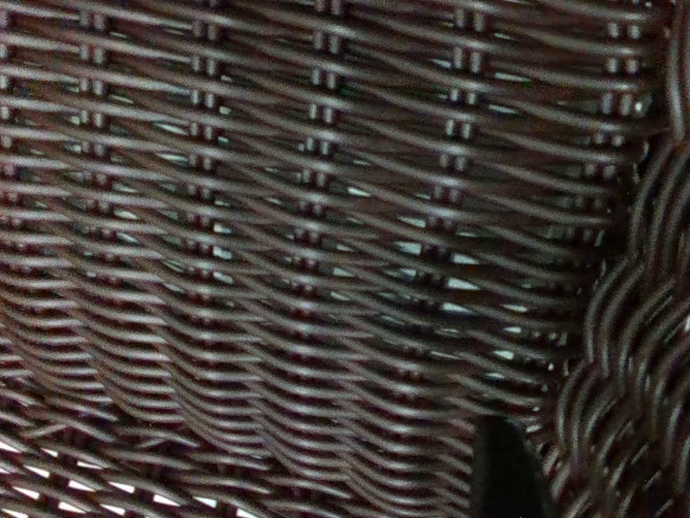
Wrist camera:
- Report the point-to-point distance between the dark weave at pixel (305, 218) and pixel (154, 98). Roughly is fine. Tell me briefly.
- Roughly 0.04 m in a straight line.
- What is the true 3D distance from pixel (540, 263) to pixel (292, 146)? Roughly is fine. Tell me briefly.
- My estimate is 0.06 m.
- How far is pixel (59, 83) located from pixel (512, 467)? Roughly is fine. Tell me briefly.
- My estimate is 0.13 m.
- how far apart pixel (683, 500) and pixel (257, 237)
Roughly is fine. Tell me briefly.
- Estimated: 0.10 m.
